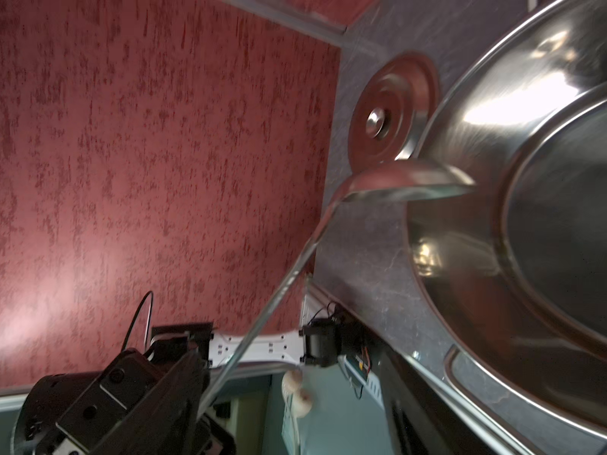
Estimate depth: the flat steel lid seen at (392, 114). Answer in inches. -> ~21.2 inches.
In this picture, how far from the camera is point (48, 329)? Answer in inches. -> ~24.3 inches.
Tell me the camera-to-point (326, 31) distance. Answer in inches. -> ~30.3 inches.
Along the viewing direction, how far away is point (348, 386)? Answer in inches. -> ~24.7 inches.
